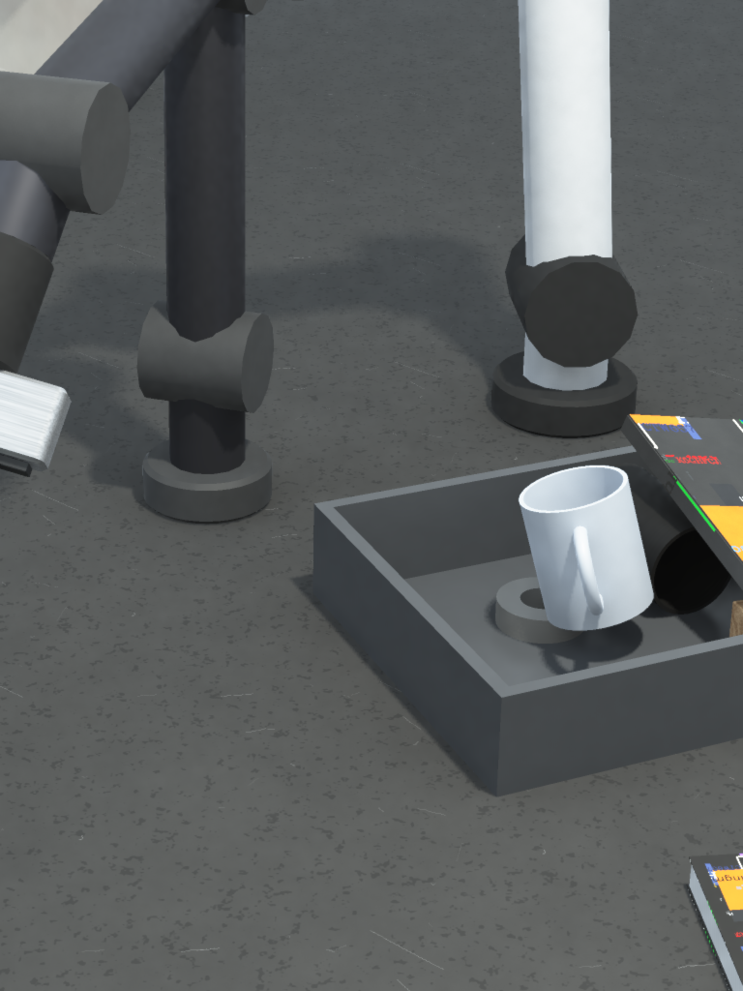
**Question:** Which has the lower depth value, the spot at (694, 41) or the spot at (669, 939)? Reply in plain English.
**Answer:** Weighing the spot at (694, 41) against the spot at (669, 939) for camera distance, the nearer is the spot at (669, 939).

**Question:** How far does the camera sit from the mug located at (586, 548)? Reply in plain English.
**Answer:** Measured from the camera, the mug located at (586, 548) is 1.63 meters away.

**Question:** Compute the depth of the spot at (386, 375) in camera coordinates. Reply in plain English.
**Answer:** Along the camera's viewing axis, the spot at (386, 375) is 2.17 meters out.

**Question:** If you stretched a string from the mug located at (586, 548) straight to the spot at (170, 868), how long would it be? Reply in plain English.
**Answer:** The spot at (170, 868) lies at a distance from the mug located at (586, 548) of about 0.37 meters.

